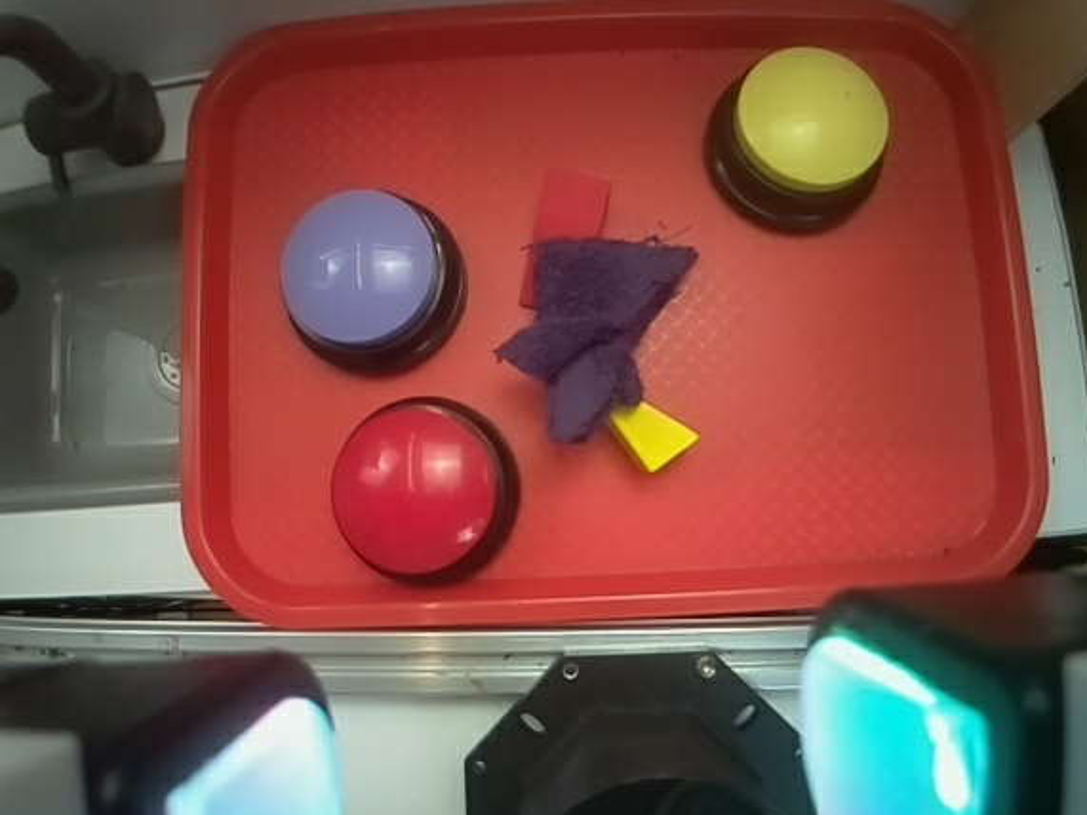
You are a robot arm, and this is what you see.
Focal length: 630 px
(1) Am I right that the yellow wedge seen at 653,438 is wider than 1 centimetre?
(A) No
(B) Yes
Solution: (B)
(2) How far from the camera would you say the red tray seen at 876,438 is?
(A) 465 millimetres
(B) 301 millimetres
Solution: (B)
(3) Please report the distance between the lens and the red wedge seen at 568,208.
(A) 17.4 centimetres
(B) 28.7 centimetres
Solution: (B)
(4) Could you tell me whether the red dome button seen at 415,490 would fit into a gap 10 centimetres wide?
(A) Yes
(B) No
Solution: (A)
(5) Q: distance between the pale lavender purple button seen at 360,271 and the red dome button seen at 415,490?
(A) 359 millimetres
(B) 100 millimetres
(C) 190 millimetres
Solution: (B)
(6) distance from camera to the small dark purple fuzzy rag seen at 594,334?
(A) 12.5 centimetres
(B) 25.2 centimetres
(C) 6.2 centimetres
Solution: (B)
